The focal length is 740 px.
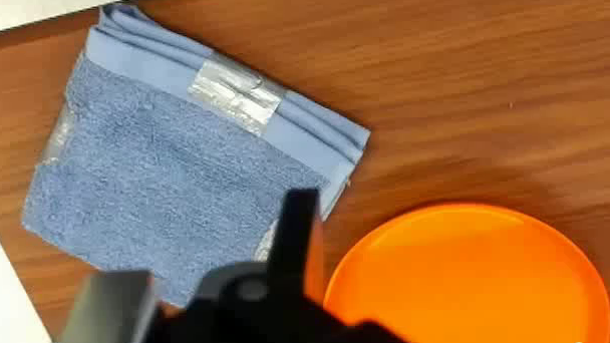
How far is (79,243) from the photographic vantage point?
48.0 cm

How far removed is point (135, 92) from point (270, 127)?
0.077 m

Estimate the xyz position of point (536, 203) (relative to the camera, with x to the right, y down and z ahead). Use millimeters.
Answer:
(143, 20, 443)

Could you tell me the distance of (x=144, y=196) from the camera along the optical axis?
0.456 meters

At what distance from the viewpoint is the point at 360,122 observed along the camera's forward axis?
1.438ft

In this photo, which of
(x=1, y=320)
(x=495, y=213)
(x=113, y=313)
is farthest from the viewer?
(x=1, y=320)

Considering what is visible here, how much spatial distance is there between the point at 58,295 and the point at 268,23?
0.253m

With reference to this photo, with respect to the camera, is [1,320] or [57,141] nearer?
[57,141]

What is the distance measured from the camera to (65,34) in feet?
1.465

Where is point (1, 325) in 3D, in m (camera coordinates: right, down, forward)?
(-0.591, 0.301, 1.561)

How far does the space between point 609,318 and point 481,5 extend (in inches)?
8.63

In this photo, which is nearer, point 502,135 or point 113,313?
point 113,313

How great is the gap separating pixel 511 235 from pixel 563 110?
0.286 feet

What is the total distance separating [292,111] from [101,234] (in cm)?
14.7

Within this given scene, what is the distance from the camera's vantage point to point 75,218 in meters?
0.470

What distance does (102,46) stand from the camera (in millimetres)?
412

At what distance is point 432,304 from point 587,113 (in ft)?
0.534

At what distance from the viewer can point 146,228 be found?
466 mm

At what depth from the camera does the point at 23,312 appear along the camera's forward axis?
5.047 ft

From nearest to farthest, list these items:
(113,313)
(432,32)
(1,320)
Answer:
1. (113,313)
2. (432,32)
3. (1,320)

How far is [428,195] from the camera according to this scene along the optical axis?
45.3 cm

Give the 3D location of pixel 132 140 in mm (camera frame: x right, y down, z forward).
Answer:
(-98, -18, 441)

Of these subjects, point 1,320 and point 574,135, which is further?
point 1,320
